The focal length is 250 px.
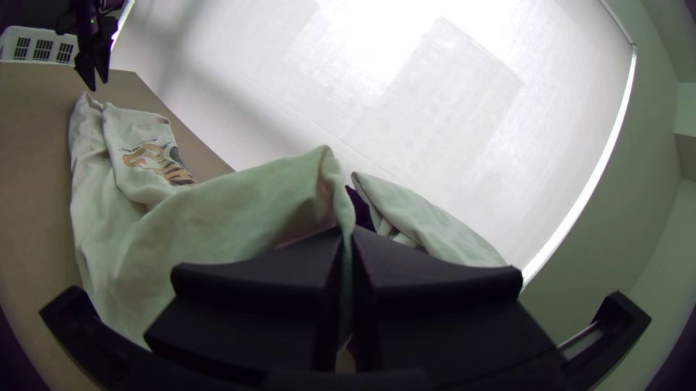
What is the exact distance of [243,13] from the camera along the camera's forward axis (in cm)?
57.9

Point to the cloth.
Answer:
(217,210)

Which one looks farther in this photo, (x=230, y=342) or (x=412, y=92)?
(x=412, y=92)

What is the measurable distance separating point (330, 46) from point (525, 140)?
0.57 meters

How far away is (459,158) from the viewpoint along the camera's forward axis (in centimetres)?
58.3

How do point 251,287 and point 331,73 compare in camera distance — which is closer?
point 251,287

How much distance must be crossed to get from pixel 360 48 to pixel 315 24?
0.451 ft

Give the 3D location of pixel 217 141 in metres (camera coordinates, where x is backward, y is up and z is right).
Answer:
(-0.645, 0.071, -0.378)

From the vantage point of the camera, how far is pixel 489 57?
51.7 centimetres

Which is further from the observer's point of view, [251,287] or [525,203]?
[525,203]

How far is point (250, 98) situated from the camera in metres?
0.62

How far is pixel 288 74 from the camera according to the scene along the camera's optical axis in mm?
597

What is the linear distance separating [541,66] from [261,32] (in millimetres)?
784

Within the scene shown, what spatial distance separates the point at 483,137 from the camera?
22.19 inches

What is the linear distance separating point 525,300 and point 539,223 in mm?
243

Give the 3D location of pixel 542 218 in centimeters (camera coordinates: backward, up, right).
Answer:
(-57.8, -15.9, 59.1)

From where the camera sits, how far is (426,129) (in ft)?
1.90

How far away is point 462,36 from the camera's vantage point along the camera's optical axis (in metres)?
0.52
